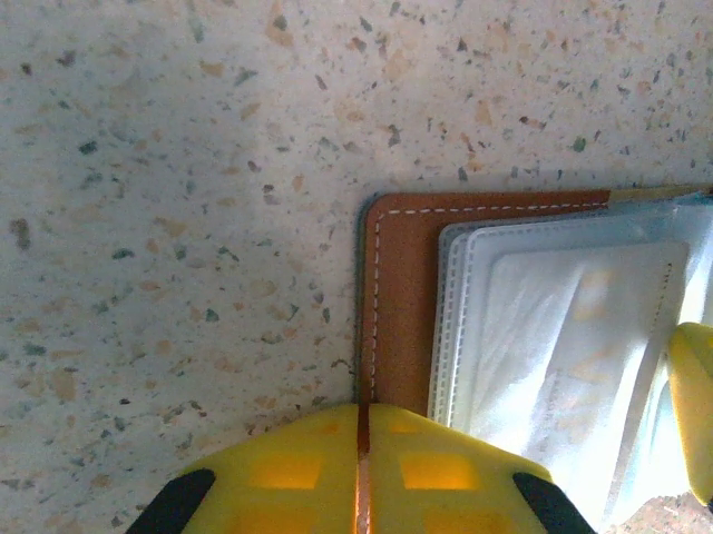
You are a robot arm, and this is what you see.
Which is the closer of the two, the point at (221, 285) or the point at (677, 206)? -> The point at (221, 285)
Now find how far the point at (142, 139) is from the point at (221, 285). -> About 0.025m
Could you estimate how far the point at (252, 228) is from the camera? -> About 0.072m
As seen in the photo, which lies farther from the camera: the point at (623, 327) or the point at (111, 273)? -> The point at (623, 327)
